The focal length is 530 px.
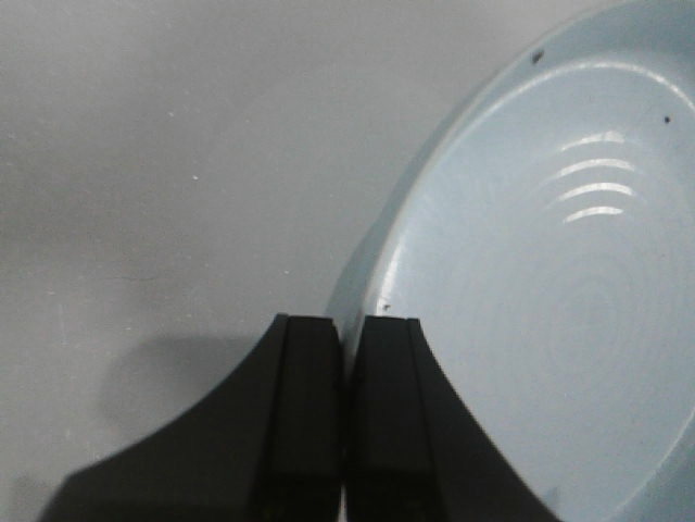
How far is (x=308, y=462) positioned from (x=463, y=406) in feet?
0.09

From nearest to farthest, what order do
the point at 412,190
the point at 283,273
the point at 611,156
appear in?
1. the point at 412,190
2. the point at 611,156
3. the point at 283,273

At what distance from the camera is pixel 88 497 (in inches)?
2.42

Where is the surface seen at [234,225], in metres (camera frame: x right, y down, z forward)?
(-0.039, -0.004, 0.179)

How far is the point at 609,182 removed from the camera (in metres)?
0.16

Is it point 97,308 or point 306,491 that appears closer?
point 306,491

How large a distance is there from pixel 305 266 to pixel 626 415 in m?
0.12

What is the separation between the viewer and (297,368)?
9.6 cm

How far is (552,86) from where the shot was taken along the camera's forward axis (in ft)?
0.48

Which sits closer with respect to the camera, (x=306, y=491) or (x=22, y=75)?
(x=306, y=491)

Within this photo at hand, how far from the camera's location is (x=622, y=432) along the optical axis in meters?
0.18

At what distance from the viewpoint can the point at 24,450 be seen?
0.16 metres

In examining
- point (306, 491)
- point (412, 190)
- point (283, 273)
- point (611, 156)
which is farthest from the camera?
point (283, 273)

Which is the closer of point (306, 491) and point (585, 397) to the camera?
point (306, 491)

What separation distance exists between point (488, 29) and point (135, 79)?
137mm

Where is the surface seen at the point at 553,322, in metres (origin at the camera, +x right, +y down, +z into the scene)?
(0.062, 0.026, 0.163)

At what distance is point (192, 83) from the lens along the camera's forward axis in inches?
6.59

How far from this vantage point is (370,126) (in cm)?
19.6

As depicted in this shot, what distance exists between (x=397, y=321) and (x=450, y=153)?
0.164ft

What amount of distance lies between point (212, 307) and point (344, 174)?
2.58 inches

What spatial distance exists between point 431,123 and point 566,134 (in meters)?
0.06

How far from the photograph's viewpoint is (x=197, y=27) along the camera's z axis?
6.53 inches

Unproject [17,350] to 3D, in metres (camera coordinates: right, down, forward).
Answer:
(-0.096, 0.033, 0.156)
